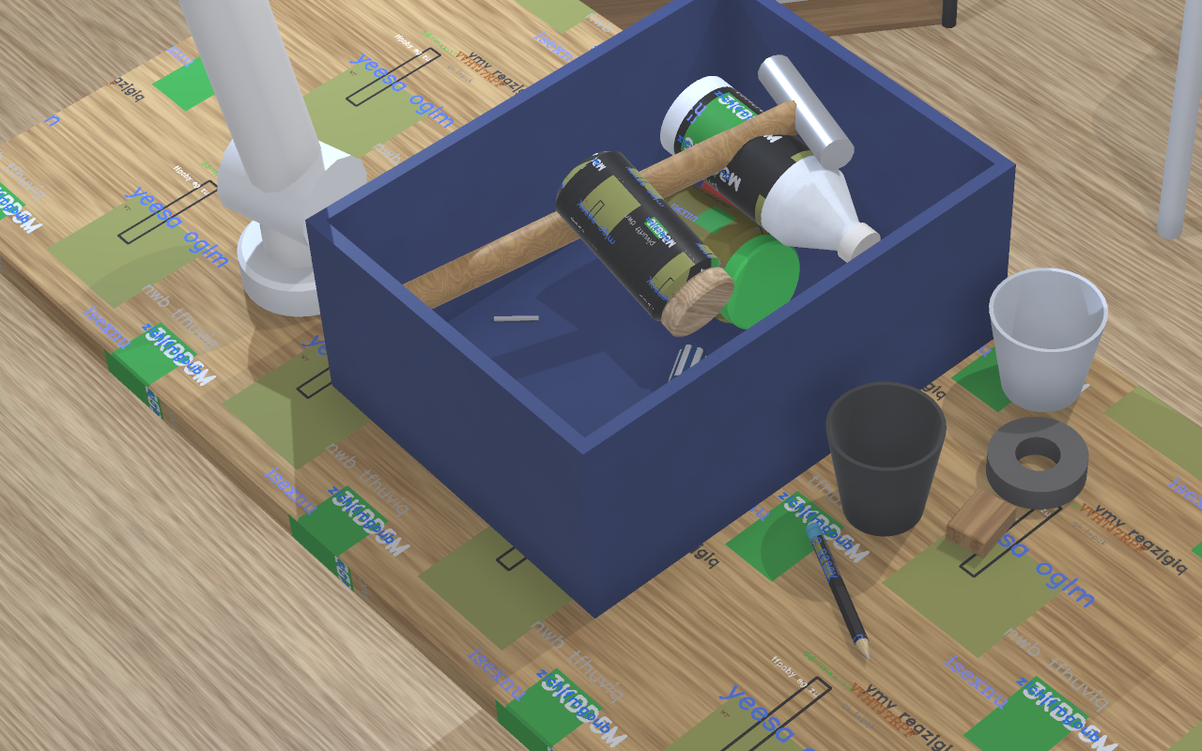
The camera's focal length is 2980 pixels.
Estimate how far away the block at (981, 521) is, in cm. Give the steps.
Real size ≈ 4.4 cm
Opposite edges: (961, 546), (1000, 499)
Size in pixels = √((1000 - 961)² + (546 - 499)²) = 61 px
Depth = focal length × real size / size in pixels = 2980 × 4.4 / 61 = 215.0 cm
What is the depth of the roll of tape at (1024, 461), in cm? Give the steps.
Real size ≈ 6.9 cm
Opposite edges: (987, 458), (1086, 468)
Size in pixels = √((1086 - 987)² + (468 - 458)²) = 100 px
Depth = focal length × real size / size in pixels = 2980 × 6.9 / 100 = 205.6 cm
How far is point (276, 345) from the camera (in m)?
2.242
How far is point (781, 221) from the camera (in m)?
2.120
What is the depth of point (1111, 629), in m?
2.024
